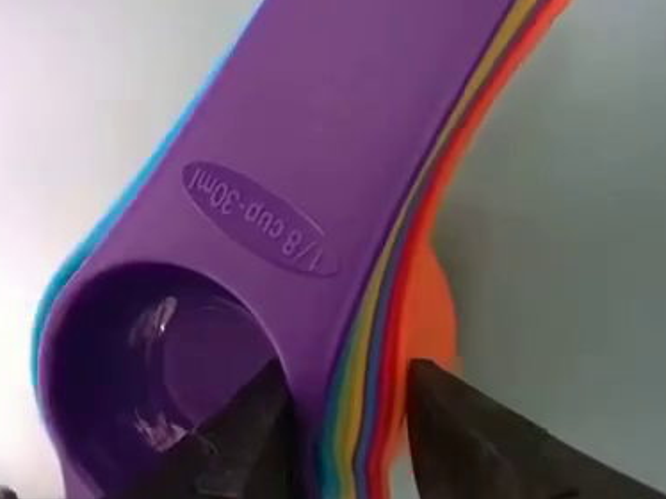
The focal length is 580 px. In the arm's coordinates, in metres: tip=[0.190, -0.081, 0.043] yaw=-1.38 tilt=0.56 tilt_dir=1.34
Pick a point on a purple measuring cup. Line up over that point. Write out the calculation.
Purple measuring cup: pixel (287, 136)
Spot straight below the gripper: (352, 384)
Gap right in the picture ≈ -0.006 m
Gap up in the picture ≈ 0.045 m
Picture right, in the arm's axes = (cos(yaw), sin(yaw)) = (cos(-1.38), sin(-1.38)) = (0.190, -0.982)
Picture up, in the arm's axes = (-sin(yaw), cos(yaw)) = (0.982, 0.190)
Move = gap right · picture right + gap up · picture up = -0.006 · (0.190, -0.982) + 0.045 · (0.982, 0.190) = (0.043, 0.014) m
Goal = tip + move = (0.190, -0.081) + (0.043, 0.014) = (0.233, -0.067) m
Length of the move = √(0.043² + 0.014²) = 0.045 m
Lined up already (within 0.02 m)? 0.045 ≥ 0.02, so no
